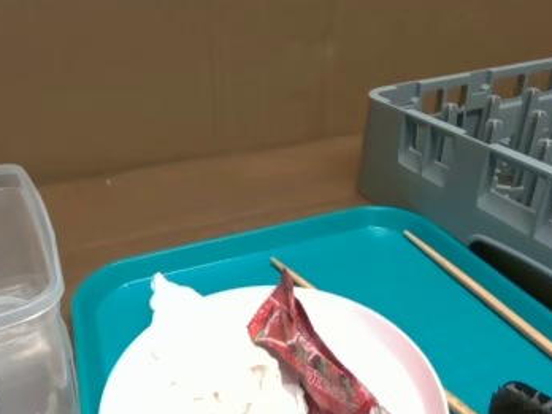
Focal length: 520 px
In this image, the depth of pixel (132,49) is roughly 54.3 cm.
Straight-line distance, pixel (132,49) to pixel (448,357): 42.7 cm.
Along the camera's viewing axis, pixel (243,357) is 28.4 cm out.
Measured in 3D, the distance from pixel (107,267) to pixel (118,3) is 28.5 cm.
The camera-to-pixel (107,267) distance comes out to 39.0 cm.
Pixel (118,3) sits 51.8 cm from the camera.
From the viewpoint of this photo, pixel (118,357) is 32.7 cm away.
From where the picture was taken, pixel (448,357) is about 32.9 cm away.
